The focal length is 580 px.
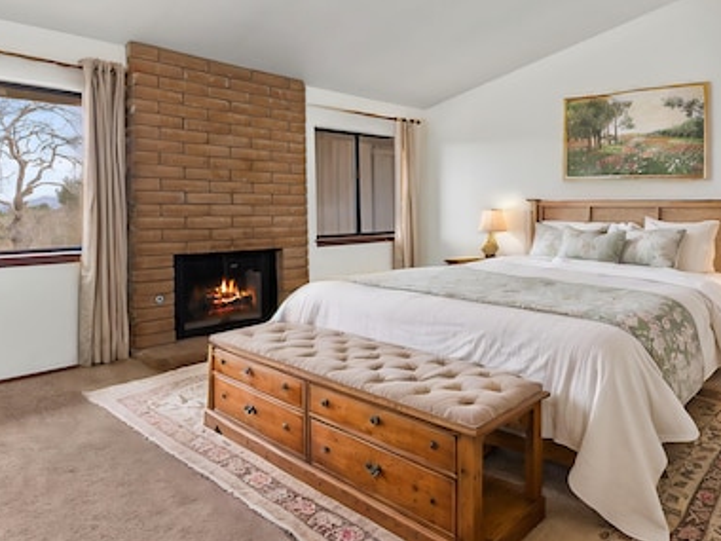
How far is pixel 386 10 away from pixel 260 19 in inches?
35.8

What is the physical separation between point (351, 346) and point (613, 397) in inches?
44.2

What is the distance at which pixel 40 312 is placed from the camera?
389 cm

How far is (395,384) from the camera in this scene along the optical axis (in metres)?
2.13

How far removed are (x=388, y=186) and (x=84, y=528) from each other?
190 inches

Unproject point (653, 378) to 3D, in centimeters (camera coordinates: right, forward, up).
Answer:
(115, 228, -42)

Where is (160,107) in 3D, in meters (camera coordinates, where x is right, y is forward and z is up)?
(-1.49, 4.21, 1.22)

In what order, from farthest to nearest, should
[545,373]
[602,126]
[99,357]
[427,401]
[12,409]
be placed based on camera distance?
[602,126]
[99,357]
[12,409]
[545,373]
[427,401]

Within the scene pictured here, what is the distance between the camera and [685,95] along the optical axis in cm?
453

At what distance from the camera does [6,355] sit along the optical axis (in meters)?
3.77

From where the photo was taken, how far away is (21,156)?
386 cm

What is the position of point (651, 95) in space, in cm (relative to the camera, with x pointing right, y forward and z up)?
(246, 470, 148)

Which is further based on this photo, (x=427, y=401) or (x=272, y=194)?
(x=272, y=194)

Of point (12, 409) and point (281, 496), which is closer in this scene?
point (281, 496)

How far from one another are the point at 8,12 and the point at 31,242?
4.83 feet

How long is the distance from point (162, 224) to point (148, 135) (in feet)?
2.18

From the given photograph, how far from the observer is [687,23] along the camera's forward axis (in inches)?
176

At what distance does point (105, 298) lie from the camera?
4.06 meters

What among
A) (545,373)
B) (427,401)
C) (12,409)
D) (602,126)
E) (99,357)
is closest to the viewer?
(427,401)

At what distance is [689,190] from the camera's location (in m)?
4.63

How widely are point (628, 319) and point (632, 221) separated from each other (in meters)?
2.73

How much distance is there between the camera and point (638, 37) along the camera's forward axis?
15.6 feet
